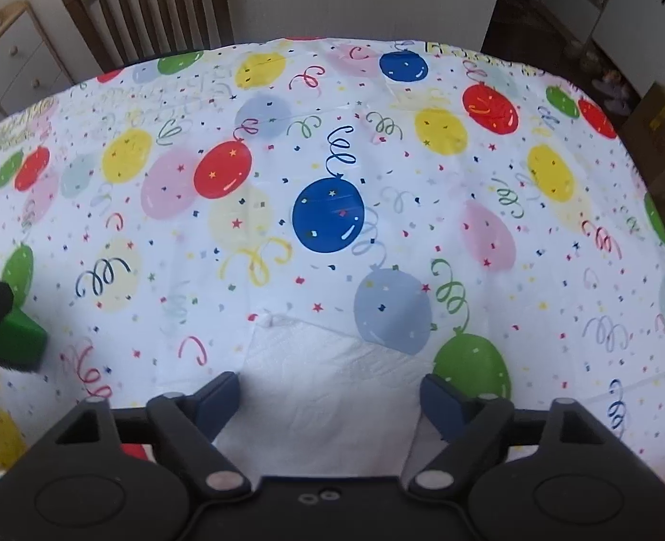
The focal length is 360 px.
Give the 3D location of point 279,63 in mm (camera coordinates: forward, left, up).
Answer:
(233, 39, 156)

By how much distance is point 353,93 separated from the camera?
0.718 feet

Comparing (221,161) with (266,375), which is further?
(221,161)

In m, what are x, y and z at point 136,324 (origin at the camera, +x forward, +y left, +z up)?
(0.163, 0.102, -0.027)

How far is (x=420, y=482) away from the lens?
5.7 cm

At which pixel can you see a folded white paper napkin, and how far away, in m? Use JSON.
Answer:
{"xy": [324, 390], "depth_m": 0.151}

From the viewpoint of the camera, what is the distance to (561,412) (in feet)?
0.262

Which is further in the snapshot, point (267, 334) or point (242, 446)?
point (267, 334)

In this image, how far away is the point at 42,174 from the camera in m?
0.206

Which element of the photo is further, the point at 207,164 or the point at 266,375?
the point at 207,164

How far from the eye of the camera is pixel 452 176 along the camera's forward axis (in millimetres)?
195

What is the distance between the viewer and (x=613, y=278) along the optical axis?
0.173m

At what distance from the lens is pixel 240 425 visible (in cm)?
14.5

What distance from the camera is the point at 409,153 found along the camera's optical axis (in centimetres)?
20.0

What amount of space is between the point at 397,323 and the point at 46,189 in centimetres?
26.4

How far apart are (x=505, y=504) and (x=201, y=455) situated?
62mm

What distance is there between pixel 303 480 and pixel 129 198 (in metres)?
0.198

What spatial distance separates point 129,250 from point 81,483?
157 mm
